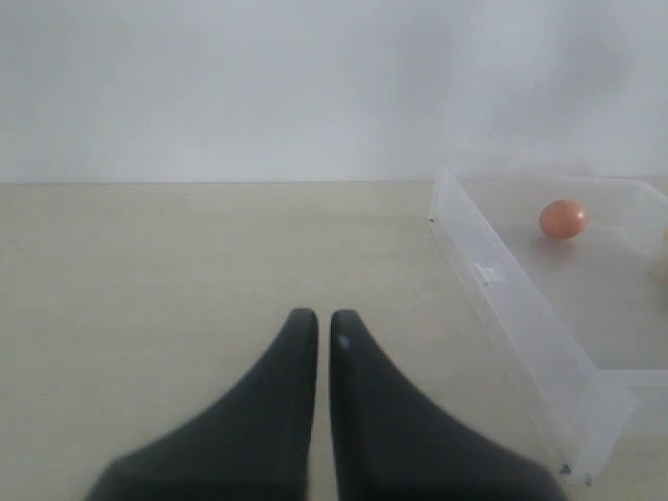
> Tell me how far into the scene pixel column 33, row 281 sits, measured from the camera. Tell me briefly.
The camera is separated from pixel column 33, row 281 by 45.4 cm.
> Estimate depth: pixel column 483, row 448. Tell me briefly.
From where the picture was taken, pixel column 483, row 448 is about 6.4 cm away.
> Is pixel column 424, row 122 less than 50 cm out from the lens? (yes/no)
No
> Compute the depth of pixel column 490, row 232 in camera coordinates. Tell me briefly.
The range from the camera to pixel column 490, row 232 is 43.7 cm.
